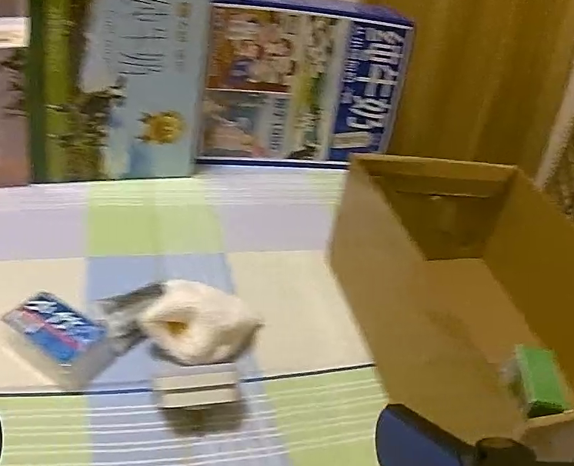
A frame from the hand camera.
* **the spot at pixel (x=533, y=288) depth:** 59.8 centimeters
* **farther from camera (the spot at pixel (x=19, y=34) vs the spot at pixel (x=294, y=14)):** The spot at pixel (x=294, y=14)
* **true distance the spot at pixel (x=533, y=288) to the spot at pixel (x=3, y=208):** 60.4 centimeters
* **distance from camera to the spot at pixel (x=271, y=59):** 70.8 centimeters
